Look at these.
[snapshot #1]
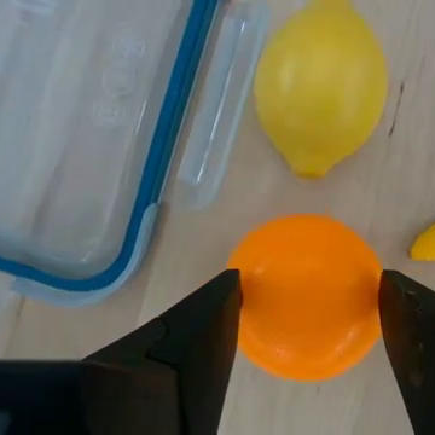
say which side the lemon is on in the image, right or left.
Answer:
right
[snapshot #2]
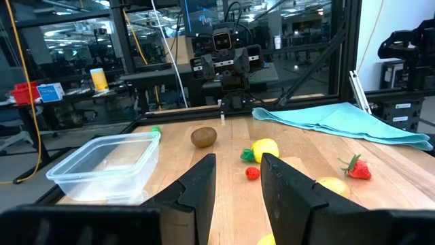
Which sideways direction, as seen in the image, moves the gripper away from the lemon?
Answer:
left
